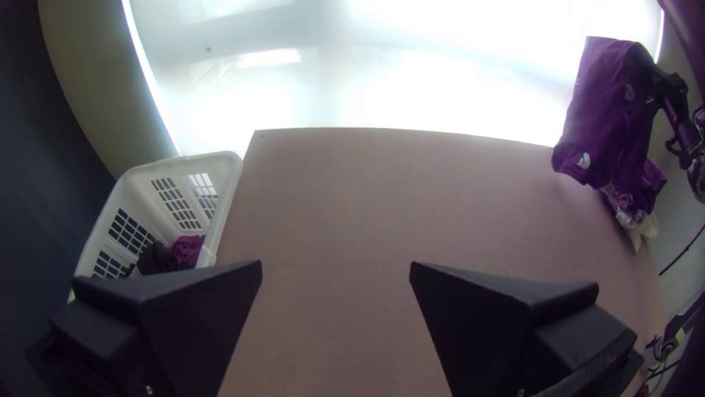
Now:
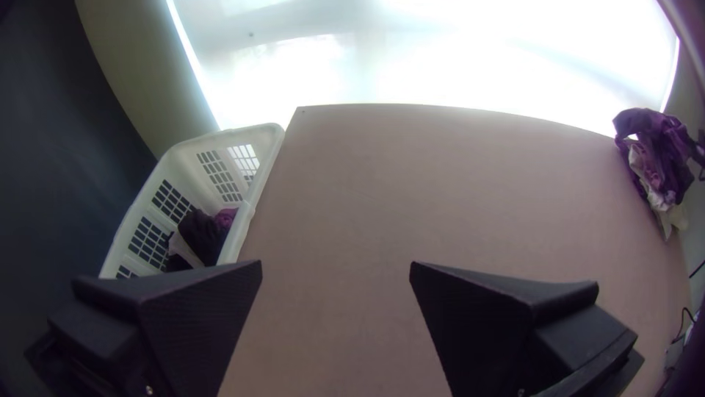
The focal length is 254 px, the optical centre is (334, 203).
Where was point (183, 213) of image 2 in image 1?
[141, 243]
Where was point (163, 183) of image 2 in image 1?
[118, 212]
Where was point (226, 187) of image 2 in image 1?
[183, 214]
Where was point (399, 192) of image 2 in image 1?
[366, 233]
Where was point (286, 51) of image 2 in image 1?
[244, 69]
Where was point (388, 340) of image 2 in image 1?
[365, 387]
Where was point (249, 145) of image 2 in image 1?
[205, 174]
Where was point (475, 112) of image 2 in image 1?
[442, 137]
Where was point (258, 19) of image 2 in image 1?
[218, 33]
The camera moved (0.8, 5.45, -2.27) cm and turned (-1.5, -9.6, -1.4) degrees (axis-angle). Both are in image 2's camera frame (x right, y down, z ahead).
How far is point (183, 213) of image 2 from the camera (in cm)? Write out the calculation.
Same point in image 1: (141, 243)
Lens distortion: too large to triangulate
Estimated depth ~ 65.9 cm
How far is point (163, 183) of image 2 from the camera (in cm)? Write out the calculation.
Same point in image 1: (118, 212)
Lens distortion: too large to triangulate
Estimated depth ~ 59.6 cm
